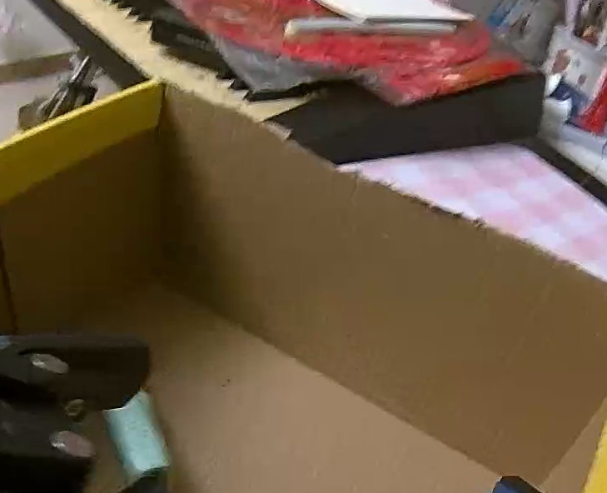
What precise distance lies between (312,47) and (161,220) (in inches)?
10.84

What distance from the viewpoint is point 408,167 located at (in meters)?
0.50

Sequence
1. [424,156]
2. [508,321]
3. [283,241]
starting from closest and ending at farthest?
[508,321] → [283,241] → [424,156]

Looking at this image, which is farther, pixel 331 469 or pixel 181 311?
pixel 181 311

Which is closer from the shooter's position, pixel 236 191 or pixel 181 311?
pixel 236 191

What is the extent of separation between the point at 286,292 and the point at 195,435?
7.7 cm

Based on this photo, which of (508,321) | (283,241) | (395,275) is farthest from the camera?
(283,241)

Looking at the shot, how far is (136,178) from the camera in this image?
0.29 m

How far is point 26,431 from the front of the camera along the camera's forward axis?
8.3cm

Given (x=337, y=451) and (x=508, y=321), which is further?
(x=337, y=451)

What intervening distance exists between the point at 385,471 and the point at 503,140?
416 millimetres

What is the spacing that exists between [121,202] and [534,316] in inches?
7.45

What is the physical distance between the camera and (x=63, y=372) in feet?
0.37

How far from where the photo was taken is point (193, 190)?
0.953ft

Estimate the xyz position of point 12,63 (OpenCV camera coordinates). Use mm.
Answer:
(-1170, -773, 2257)

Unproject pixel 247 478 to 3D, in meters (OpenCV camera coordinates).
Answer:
(-0.024, 0.096, 0.247)

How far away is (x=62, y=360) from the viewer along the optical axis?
121 mm

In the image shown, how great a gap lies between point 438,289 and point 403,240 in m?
0.02

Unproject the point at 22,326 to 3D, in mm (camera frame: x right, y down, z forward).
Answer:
(-127, 33, 259)

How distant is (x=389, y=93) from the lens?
1.588 ft

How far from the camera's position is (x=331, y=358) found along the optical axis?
0.954 ft

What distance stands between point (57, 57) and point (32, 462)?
262.2 centimetres

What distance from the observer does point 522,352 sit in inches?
9.05
